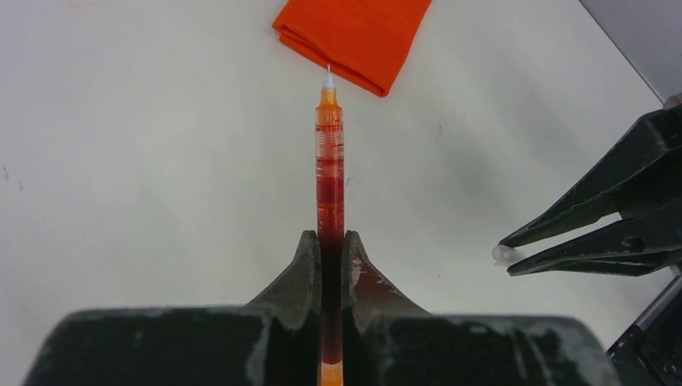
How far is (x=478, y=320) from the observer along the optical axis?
35 millimetres

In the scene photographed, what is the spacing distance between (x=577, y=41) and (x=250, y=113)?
49.7 centimetres

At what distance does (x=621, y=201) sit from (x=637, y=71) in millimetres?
505

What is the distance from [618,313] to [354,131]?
371 millimetres

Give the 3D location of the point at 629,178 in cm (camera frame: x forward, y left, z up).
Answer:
(18.5, -14.7, 0.7)

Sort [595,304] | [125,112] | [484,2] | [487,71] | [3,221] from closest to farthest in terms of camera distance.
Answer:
[3,221] → [125,112] → [595,304] → [487,71] → [484,2]

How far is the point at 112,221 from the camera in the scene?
1.059 feet

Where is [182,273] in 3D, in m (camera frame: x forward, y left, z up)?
(0.325, 0.141, -0.072)

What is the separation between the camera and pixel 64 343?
33 mm

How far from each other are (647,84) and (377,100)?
17.87 inches

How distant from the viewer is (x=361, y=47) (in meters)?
0.425

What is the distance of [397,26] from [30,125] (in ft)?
1.313

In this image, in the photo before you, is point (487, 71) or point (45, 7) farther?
point (487, 71)

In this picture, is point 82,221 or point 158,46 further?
point 158,46

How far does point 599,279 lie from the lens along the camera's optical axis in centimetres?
43.0

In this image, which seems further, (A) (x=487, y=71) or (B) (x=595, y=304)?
(A) (x=487, y=71)

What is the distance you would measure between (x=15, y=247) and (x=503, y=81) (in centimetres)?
55.5

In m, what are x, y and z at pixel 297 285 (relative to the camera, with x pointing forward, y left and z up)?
(0.090, 0.011, -0.023)

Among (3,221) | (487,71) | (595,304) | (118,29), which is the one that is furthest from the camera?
(487,71)

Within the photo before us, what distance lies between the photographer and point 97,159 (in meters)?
0.335

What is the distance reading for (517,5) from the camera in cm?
53.4

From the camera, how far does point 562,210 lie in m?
0.219

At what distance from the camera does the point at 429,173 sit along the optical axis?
0.415 m
